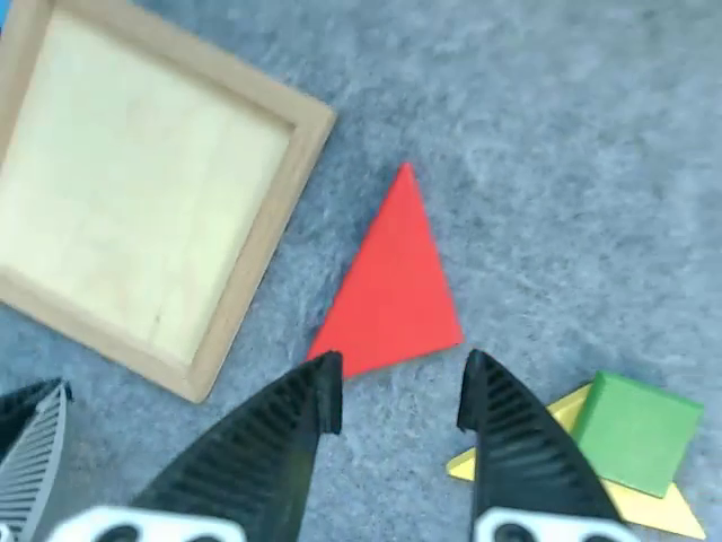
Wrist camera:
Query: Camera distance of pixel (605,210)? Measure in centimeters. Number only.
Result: 17.8
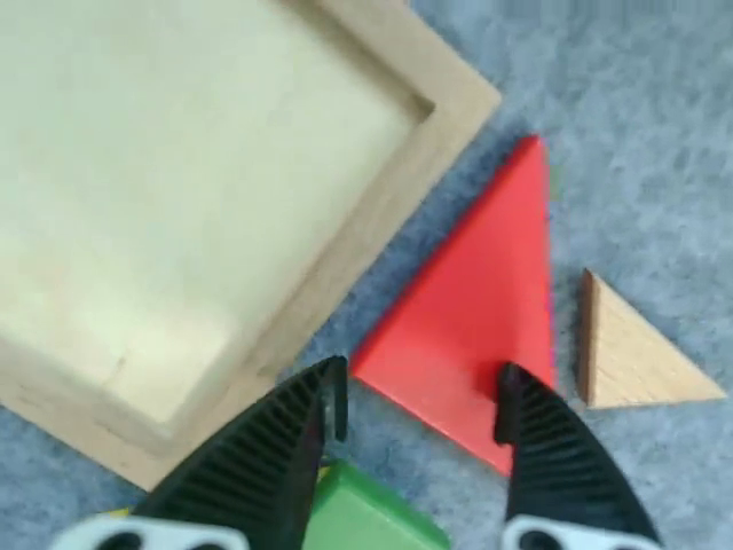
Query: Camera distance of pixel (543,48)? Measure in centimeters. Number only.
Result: 9.8
